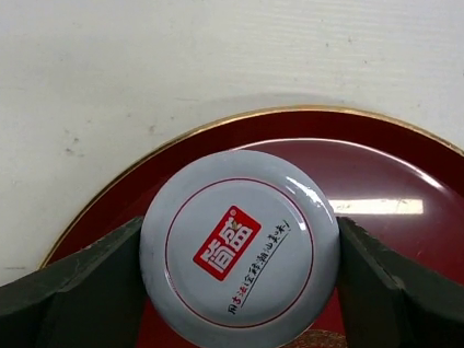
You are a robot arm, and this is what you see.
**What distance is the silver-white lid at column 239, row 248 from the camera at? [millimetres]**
131 mm

